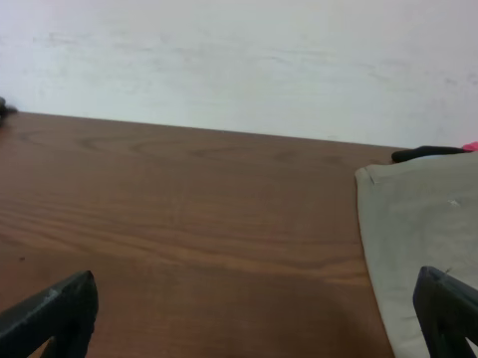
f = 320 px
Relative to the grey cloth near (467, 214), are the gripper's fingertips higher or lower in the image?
lower
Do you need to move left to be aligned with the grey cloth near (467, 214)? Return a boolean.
false
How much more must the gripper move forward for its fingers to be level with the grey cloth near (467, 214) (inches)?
9.4
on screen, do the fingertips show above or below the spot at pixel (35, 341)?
above
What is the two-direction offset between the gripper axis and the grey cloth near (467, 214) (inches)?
9.3 right; 4.5 down
